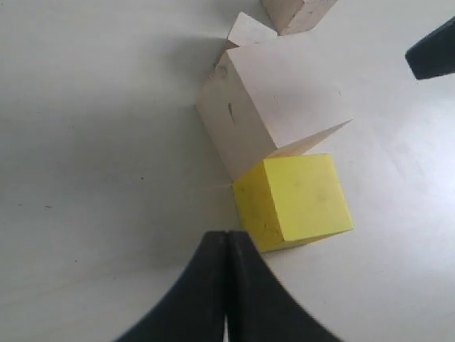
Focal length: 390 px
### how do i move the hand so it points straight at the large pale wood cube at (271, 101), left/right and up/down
0.030 meters to the right, 0.011 meters up

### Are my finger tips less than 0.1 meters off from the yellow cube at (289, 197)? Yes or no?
no

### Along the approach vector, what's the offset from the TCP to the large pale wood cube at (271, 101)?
roughly 0.172 meters

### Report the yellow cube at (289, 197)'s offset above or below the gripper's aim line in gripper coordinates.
0.052 meters down

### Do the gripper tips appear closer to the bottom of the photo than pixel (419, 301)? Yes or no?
no

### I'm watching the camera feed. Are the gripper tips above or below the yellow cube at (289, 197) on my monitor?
below

